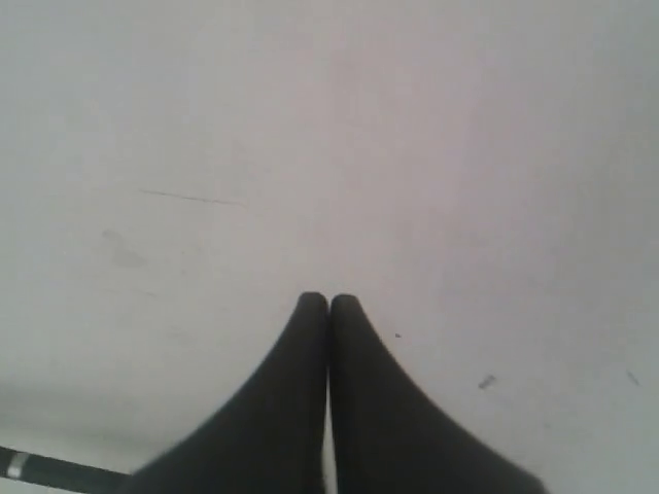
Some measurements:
Guess how far the surface at (192,366) is from the lens. Answer: 8.0 inches.
Give the depth of the surface at (436,347) relative to the camera. Answer: 7.7 inches.
Give the depth of the surface at (32,397) relative to the camera. Answer: 8.1 inches.
What distance is there between the surface at (506,209) and the surface at (62,60)? Answer: 6.8 inches.
Camera-to-surface at (62,60) range? Answer: 7.5 inches.
19 inches: is the surface at (573,383) farther than that from the camera? Answer: Nope.
Quick one: depth of the surface at (506,209)? Answer: 7.4 inches.
